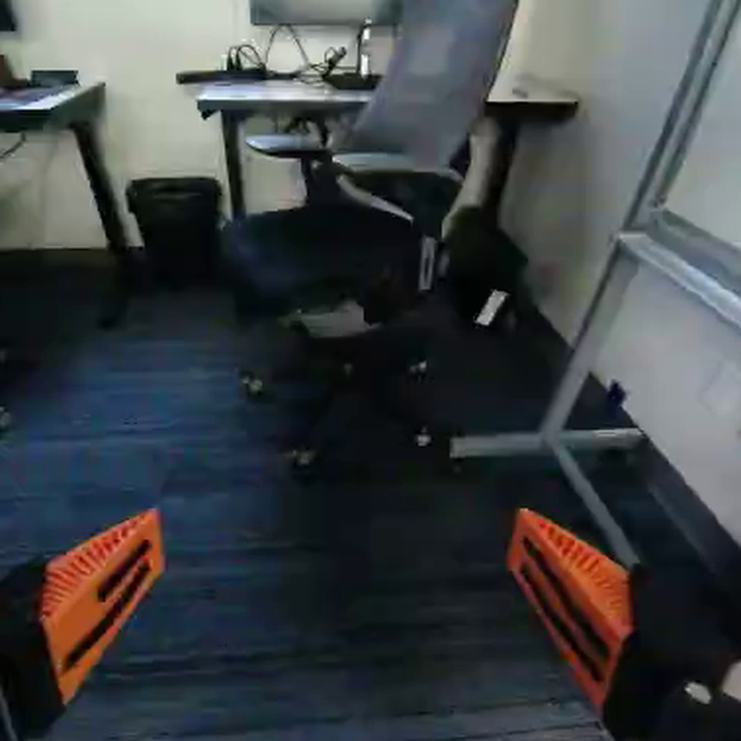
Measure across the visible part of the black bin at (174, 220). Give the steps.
Physical size ≈ 43.8 cm
Opposite edges: (174, 178), (174, 286)
Size in pixels = 286 − 178 = 108 px
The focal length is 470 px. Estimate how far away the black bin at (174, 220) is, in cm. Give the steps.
Depth = focal length × physical size ÷ size in pixels = 470 × 43.8 ÷ 108 = 190.6 cm
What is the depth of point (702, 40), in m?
0.689
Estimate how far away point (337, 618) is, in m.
0.986
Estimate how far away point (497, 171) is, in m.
1.960
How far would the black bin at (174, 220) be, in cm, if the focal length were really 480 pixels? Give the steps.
Depth = focal length × physical size ÷ size in pixels = 480 × 43.8 ÷ 108 = 194.7 cm
